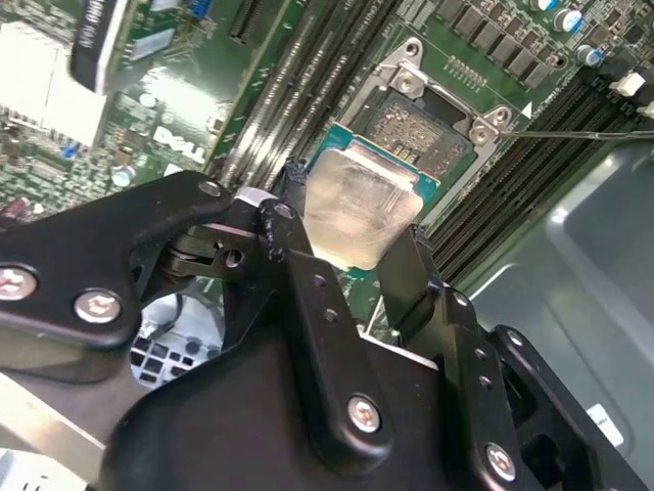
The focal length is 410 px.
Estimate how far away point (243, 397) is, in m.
0.06
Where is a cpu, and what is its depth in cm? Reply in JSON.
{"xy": [360, 199], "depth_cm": 14.3}
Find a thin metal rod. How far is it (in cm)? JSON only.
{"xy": [572, 134], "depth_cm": 19.9}
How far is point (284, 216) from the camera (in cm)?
11.2
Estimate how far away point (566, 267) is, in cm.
20.4
